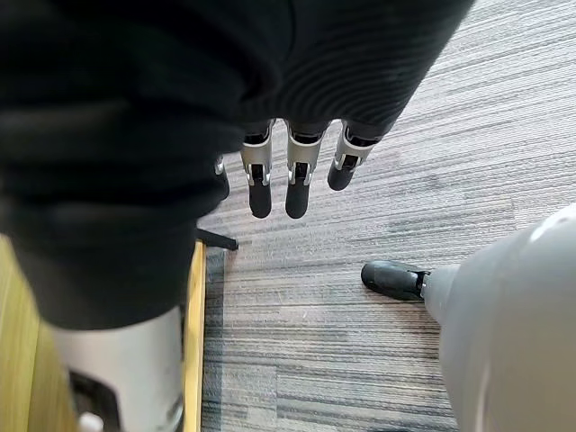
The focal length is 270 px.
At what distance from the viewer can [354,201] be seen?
1.894 feet

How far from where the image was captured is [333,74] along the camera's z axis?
2.43 inches

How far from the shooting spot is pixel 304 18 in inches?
1.90

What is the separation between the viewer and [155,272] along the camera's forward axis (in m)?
0.05

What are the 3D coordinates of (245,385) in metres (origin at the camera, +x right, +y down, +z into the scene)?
(-0.078, 0.350, 0.594)

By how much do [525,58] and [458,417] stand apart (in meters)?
0.65

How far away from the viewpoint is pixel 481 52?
1.754 ft

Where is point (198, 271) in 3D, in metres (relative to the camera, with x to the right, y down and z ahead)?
(-0.177, 0.098, 0.583)

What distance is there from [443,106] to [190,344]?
0.70 m

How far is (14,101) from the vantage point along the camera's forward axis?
3.5 cm

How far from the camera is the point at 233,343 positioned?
24.65 inches

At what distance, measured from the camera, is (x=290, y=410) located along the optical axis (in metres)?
0.55

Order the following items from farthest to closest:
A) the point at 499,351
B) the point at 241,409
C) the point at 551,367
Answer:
the point at 241,409, the point at 499,351, the point at 551,367

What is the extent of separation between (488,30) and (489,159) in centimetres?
27.6

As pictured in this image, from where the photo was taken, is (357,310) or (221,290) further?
(221,290)

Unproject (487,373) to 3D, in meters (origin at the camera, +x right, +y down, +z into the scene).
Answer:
(0.101, 0.073, 0.132)

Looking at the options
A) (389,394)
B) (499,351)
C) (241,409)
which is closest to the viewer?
(499,351)

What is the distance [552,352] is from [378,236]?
17.24 inches

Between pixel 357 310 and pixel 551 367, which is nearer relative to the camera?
pixel 551 367

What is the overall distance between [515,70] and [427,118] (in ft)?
0.55

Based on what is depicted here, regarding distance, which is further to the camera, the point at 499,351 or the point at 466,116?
the point at 466,116

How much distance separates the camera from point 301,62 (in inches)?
2.25

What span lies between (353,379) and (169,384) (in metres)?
0.54
